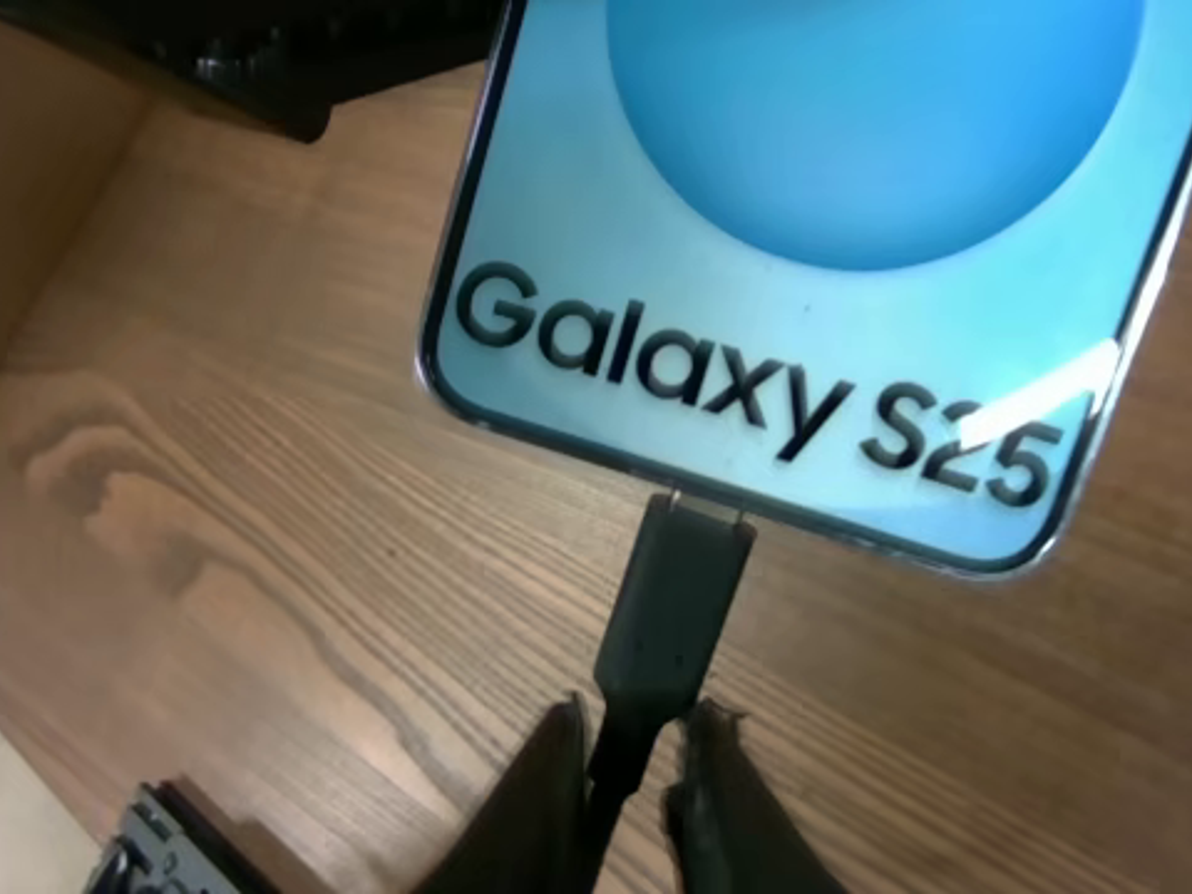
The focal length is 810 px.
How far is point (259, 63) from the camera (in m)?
0.100
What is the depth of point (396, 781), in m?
0.420
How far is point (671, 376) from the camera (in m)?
0.081
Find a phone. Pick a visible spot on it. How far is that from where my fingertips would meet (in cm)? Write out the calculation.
Where the fingertips would meet: pixel (633, 740), depth: about 9.5 cm
Phone: pixel (818, 214), depth: about 8.0 cm
Ahead = object depth - fingertip depth = 8.0 - 9.5 = -1.5 cm
Right of the fingertips: about 1.8 cm
Down from the fingertips: about -5.8 cm
Distance = sqrt(ahead^2 + right^2 + down^2) = sqrt((-1.5)^2 + 1.8^2 + (-5.8)^2) = 6.3 cm
